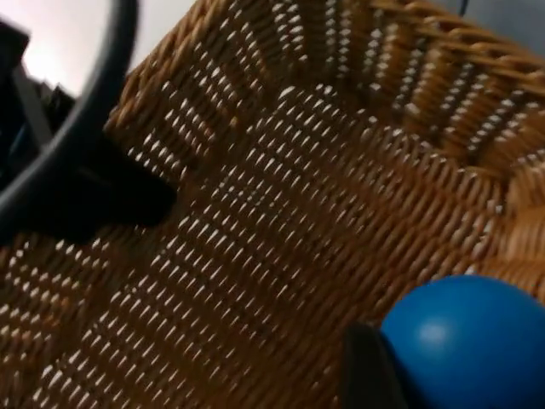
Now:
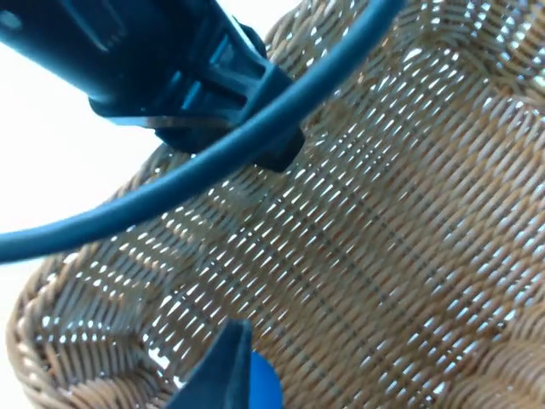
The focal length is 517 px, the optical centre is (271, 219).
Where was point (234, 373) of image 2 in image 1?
on the gripper
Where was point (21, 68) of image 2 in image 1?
out of view
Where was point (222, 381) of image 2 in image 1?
on the gripper
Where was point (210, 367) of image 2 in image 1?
on the gripper
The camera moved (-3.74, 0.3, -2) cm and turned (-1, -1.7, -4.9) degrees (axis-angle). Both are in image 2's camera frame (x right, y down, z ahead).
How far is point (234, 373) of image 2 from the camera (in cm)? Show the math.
Match in image 1: it moves with the camera, so can't triangulate
Estimated depth ≈ 9.1 cm
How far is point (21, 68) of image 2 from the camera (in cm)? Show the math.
Match in image 1: out of view, so can't triangulate
Estimated depth ≈ 45.3 cm
